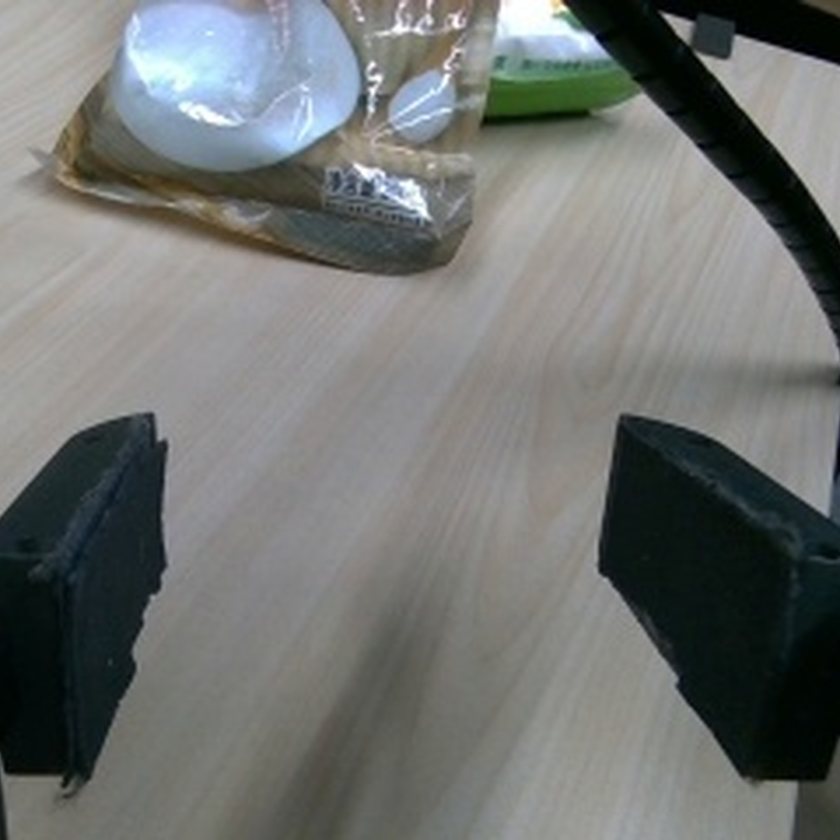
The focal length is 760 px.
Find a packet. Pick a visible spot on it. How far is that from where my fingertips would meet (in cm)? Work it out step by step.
Where the fingertips would meet: pixel (383, 470), depth ≈ 11.4 cm
Packet: pixel (278, 113), depth ≈ 24.2 cm
Forward = object depth - fingertip depth = 24.2 - 11.4 = 12.8 cm
Right of the fingertips ≈ -2.3 cm
Down from the fingertips ≈ -10.6 cm
Distance = √(forward² + right² + down²) = √(12.8² + (-2.3)² + (-10.6)²) = 16.8 cm
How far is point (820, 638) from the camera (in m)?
0.069
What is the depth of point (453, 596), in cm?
17.8
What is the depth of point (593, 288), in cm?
25.5
